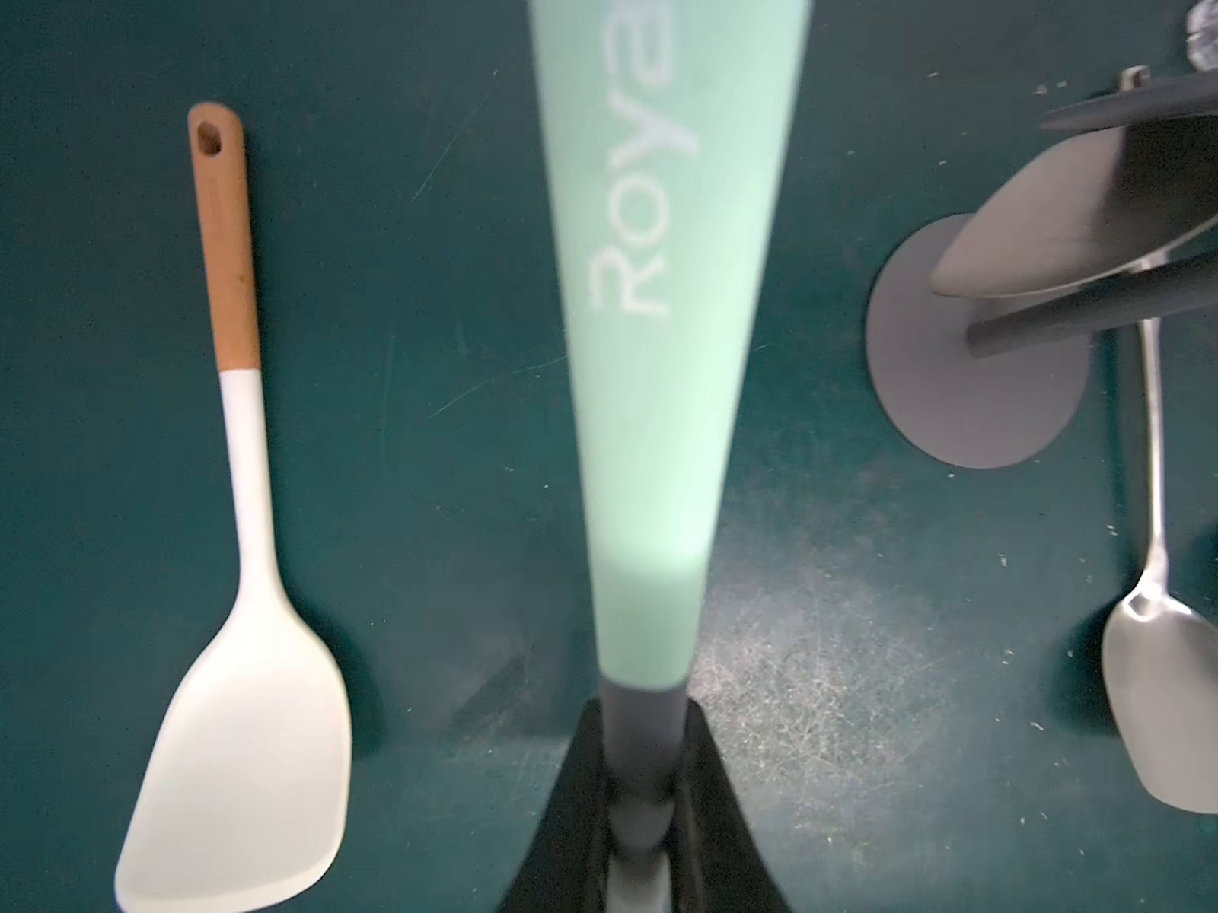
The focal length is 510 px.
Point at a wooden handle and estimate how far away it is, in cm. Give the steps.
Position in the image: (217, 138)
Opposite edges: (212, 103), (240, 368)
Size in pixels = sqrt((240 - 212)^2 + (368 - 103)^2) = 266 px
Actual size: about 12.3 cm
Distance = focal length * actual size / size in pixels = 510 * 12.3 / 266 = 23.6 cm
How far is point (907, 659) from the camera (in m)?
0.292
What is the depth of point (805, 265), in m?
0.290
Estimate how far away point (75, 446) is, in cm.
25.6
